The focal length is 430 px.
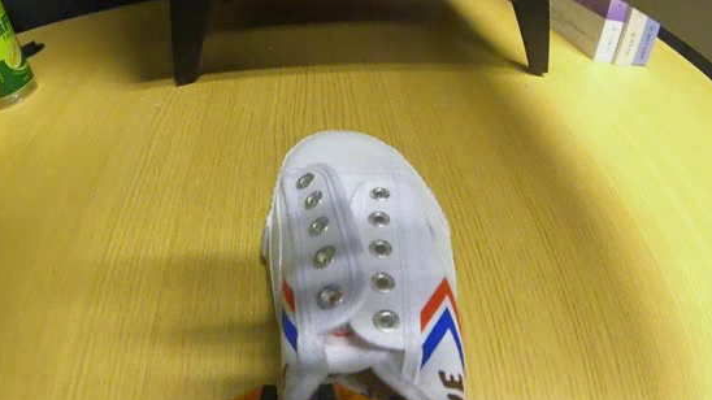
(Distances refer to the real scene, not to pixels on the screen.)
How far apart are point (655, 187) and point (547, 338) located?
7.35 inches

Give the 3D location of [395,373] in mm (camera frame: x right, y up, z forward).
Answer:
(14, -62, 123)

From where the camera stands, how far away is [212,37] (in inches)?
15.75

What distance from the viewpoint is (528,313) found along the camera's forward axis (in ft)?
0.68

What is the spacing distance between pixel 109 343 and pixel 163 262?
0.06 meters

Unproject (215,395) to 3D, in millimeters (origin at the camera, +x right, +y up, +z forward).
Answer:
(-63, -106, 172)

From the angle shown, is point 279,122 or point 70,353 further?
point 279,122

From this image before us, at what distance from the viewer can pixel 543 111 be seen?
32.9 centimetres

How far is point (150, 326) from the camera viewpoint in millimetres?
193

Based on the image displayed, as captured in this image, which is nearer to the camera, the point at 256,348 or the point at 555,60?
the point at 256,348

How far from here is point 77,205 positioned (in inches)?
9.65

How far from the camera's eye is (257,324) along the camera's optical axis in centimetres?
20.0

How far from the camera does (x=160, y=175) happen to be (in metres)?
0.27

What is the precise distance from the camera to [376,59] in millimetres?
368

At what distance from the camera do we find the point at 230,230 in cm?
23.8

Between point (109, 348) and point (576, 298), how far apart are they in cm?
25.7

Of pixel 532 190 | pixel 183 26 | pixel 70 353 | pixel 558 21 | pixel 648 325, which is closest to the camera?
pixel 70 353

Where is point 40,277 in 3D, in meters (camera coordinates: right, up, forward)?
(-0.192, -0.054, 0.206)

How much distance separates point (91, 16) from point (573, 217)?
0.69 metres

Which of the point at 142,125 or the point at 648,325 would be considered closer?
the point at 648,325

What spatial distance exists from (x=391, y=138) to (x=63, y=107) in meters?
0.30

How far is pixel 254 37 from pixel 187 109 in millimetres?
140

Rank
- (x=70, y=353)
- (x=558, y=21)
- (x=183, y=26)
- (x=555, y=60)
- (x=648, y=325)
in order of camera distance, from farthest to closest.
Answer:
1. (x=558, y=21)
2. (x=555, y=60)
3. (x=183, y=26)
4. (x=648, y=325)
5. (x=70, y=353)
